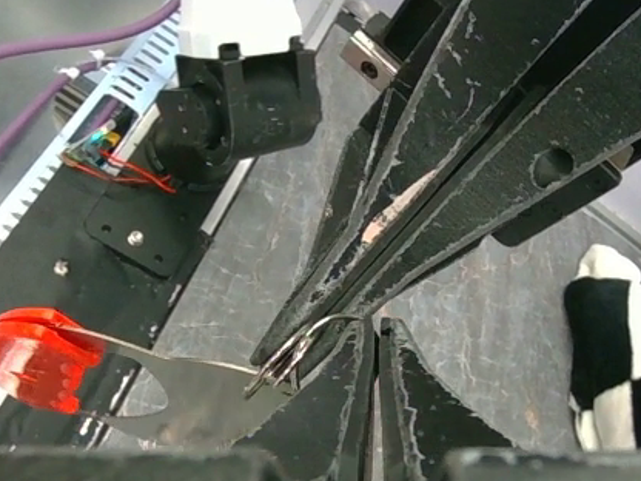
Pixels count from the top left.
1. Taking 100 cm as the threshold, is the spot at pixel (392,3) beyond it from the camera?
No
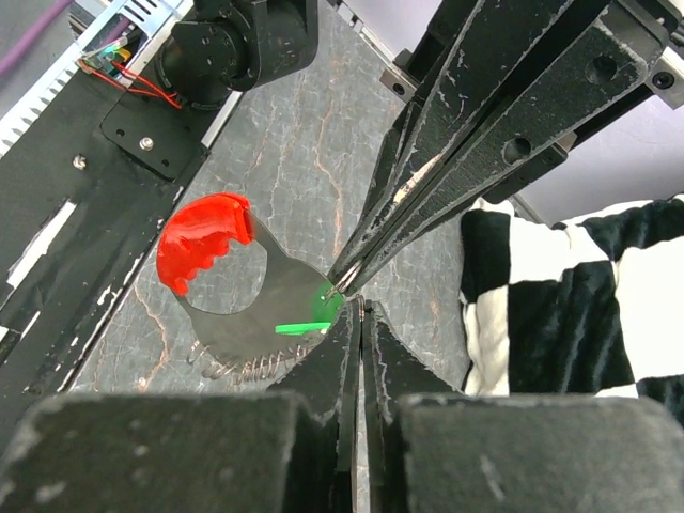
2. Taking 7 cm as the threshold, is the spot at pixel (670,52) beyond it from the camera?
Yes
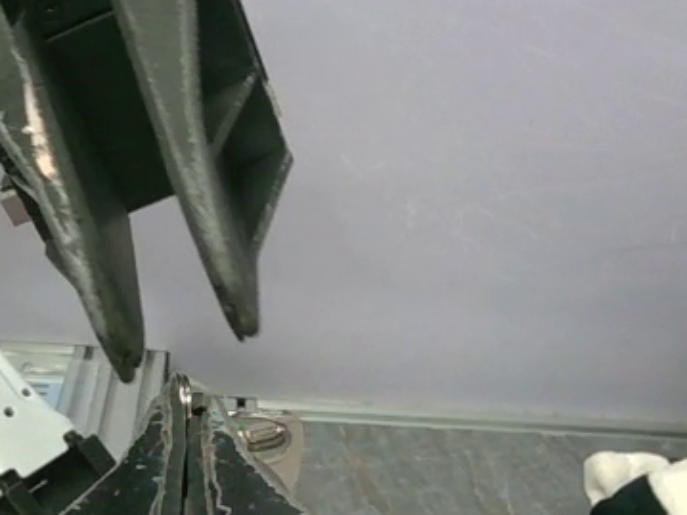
3. Taking 97 cm as the threshold, is the spot at pixel (532,140) beyond it from the camera?
No
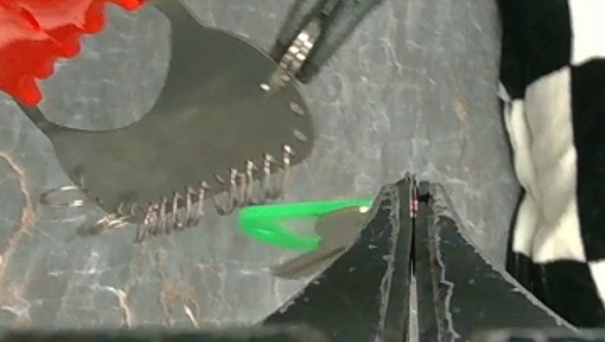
4. Taking 20 cm as the threshold, is the spot at pixel (110,41) beyond it from the camera?
Yes
